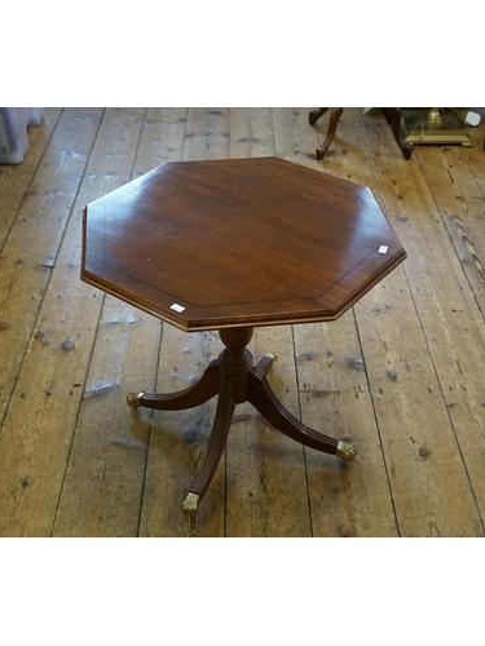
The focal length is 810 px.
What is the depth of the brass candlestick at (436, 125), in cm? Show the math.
Endpoints: (401, 126), (466, 127)
Actual span ≈ 29.5 cm
Span in pixels = sqrt((466 - 401)^2 + (127 - 126)^2) = 65 px
Depth = focal length * actual span / span in pixels = 810 * 29.5 / 65 = 367.6 cm
